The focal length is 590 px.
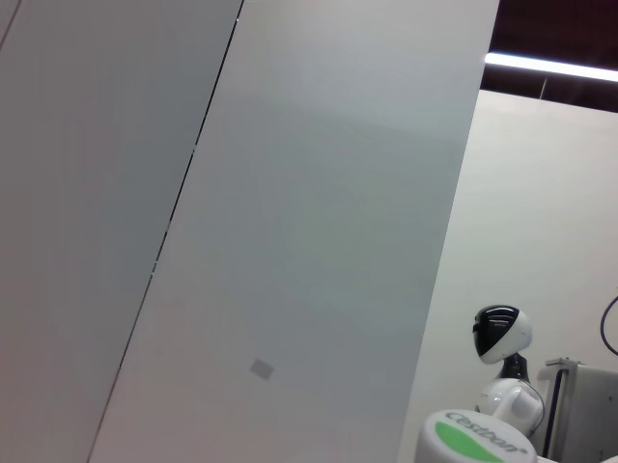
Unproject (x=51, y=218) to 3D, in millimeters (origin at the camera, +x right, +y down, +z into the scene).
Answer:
(-260, -16, 615)

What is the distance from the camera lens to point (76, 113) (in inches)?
24.36

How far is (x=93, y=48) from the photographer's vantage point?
621mm

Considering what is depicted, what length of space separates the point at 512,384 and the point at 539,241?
3.682 feet

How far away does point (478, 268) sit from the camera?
9.021 feet

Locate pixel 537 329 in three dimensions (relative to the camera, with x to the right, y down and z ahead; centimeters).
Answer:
(105.1, 42.7, 265.4)

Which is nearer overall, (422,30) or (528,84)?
(422,30)

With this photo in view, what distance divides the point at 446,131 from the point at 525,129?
2.282 m

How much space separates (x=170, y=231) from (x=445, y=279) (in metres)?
2.084

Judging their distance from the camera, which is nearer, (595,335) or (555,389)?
(555,389)

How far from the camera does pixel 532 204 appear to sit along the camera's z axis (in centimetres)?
280.7

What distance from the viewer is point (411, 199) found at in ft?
2.737

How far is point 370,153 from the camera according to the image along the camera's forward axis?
2.824 ft

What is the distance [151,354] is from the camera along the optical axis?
825mm

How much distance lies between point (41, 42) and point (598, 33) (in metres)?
3.973

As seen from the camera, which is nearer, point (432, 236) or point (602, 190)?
point (432, 236)

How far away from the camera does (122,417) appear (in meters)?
0.809

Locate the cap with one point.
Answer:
(478, 439)
